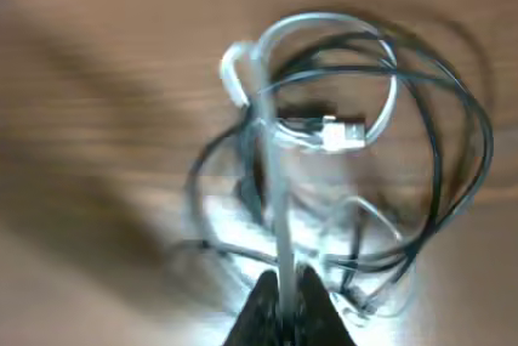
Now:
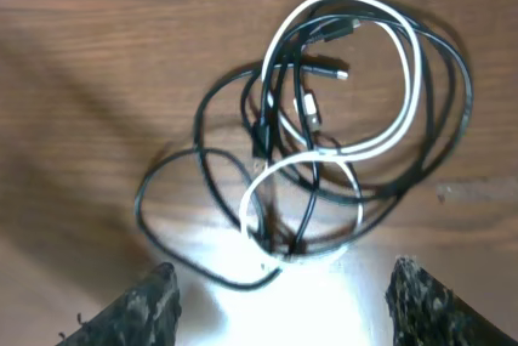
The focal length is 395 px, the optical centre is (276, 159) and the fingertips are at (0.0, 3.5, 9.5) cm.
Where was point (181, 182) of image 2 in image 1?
[173, 147]
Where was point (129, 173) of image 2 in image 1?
[112, 139]
